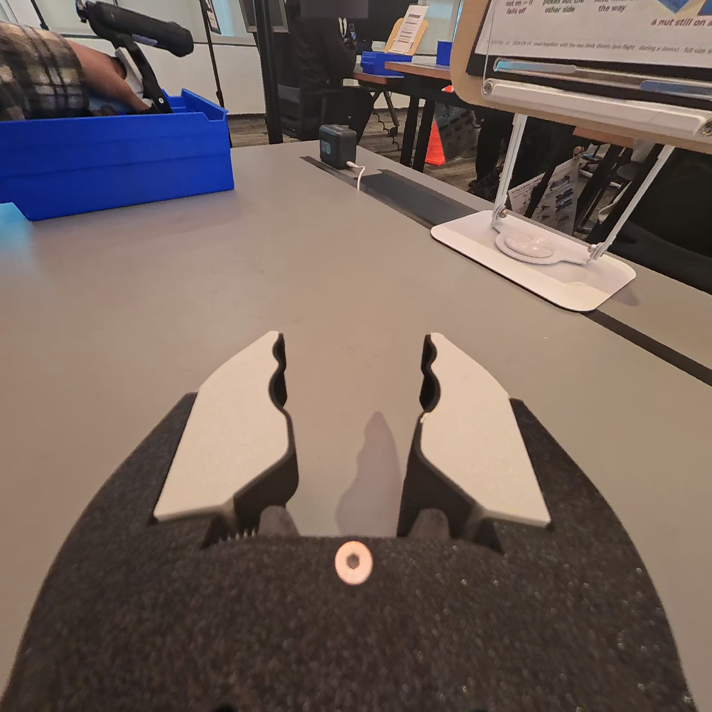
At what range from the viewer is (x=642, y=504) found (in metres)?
0.183

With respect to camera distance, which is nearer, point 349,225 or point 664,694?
point 664,694

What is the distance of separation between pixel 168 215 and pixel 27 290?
0.192m

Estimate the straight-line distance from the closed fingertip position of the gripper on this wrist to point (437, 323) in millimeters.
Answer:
169

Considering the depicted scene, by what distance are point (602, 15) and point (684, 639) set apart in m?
0.428

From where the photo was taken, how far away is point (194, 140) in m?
0.415

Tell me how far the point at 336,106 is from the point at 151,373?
264.2cm

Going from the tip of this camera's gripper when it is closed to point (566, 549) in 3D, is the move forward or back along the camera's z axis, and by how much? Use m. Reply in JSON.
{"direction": "back", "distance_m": 0.088}

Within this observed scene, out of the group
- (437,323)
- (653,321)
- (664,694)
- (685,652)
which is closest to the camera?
(664,694)

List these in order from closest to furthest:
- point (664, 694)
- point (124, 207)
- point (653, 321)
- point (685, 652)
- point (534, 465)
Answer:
point (664, 694) < point (534, 465) < point (685, 652) < point (653, 321) < point (124, 207)

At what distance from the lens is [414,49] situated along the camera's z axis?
7.339 feet

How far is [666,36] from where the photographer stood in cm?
22.4

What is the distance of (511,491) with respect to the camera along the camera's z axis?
65mm

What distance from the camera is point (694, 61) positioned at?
0.219m

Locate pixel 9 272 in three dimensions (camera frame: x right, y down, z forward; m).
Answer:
(-0.355, -0.086, 0.306)

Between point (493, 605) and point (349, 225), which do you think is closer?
point (493, 605)

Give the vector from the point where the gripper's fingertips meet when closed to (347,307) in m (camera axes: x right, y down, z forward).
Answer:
(-0.008, -0.039, 0.155)

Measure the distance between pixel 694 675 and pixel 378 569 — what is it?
201 mm

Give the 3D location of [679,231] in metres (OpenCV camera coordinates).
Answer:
(0.850, -0.328, 0.784)

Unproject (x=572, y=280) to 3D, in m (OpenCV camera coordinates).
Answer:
(0.255, -0.089, 0.352)

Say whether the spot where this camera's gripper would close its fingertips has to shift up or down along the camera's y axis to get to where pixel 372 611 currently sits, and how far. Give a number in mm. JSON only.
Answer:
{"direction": "down", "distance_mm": 47}

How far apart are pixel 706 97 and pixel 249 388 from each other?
0.377 metres

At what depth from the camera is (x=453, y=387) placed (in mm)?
94

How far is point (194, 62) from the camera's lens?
3724mm

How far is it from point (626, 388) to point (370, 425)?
8.61 inches

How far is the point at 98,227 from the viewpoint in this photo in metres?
0.381

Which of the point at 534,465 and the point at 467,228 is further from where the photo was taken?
the point at 467,228
